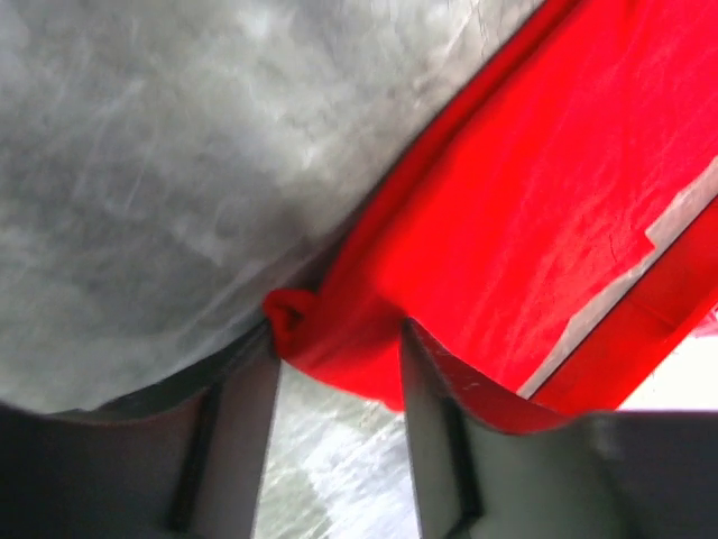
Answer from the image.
Q1. Roughly how much farther back than point (106, 347) is point (328, 515)? (in millimeters)
A1. 210

Q2. How far is point (106, 347) away from point (373, 116)? (in millimeters)
A2. 95

Q3. Quick check: how far is point (709, 377) from point (34, 303)? (in millimeters)
A3. 881

Q4. Depth-wise, point (373, 116) or point (34, 303): which comes first?
A4. point (34, 303)

Q5. How far away from the viewer does point (77, 57) sit? (in millimeters)
A5. 75

Q6. Which is the far one, point (152, 185) or point (709, 377)?
A6. point (709, 377)

Q7. need distance point (77, 57) to point (328, 515)
(in millimeters)
A7. 332

